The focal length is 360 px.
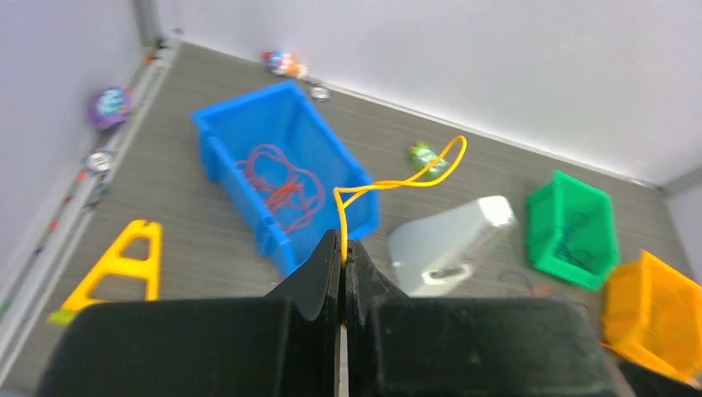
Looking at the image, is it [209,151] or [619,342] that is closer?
[209,151]

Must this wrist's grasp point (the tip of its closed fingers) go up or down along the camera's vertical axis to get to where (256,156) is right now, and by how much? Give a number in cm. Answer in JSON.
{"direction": "up", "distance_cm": 8.3}

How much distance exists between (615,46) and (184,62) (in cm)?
72.5

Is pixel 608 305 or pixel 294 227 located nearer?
pixel 294 227

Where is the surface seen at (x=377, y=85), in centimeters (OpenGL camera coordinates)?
(5.2, 22.1, -69.4)

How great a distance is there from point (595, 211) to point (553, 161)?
161 mm

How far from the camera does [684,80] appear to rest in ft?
2.054

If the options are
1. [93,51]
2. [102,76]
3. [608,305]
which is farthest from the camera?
[608,305]

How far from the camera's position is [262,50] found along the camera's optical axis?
64.9 centimetres

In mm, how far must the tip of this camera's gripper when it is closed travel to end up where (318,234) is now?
387

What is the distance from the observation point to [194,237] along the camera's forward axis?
48.0 cm

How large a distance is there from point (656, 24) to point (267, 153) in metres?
0.634

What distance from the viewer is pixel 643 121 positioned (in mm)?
710

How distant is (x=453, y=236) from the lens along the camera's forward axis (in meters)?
0.432

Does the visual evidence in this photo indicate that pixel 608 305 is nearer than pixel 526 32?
No

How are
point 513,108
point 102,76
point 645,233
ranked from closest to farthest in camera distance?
point 102,76 < point 513,108 < point 645,233

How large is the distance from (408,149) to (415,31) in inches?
7.96

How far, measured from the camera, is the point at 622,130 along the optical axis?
73.4 centimetres

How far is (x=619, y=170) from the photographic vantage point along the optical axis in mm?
838

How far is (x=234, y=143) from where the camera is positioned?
505 millimetres

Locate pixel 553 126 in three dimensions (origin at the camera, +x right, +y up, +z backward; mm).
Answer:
(424, 151, -745)

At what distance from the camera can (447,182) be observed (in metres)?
0.662

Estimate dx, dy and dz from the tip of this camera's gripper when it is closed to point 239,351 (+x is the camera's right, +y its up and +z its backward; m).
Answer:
(-0.007, 0.005, 0.118)

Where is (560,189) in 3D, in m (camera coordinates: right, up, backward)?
(0.369, 0.016, -0.627)

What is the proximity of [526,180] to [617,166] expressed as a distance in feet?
0.951

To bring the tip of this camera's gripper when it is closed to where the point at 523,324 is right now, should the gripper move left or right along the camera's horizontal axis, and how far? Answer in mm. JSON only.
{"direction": "right", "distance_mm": 19}

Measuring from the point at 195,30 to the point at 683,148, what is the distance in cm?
101.9
